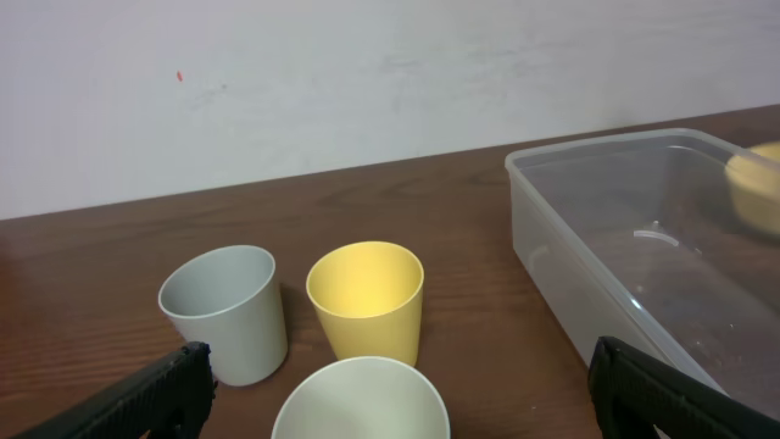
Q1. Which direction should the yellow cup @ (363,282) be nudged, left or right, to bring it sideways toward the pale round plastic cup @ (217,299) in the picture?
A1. Left.

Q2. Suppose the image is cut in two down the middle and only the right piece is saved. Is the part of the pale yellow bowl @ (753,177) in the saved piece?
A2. Yes.

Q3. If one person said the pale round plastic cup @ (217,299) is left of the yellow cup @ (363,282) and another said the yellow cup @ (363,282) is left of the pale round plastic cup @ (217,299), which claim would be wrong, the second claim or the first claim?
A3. The second claim.

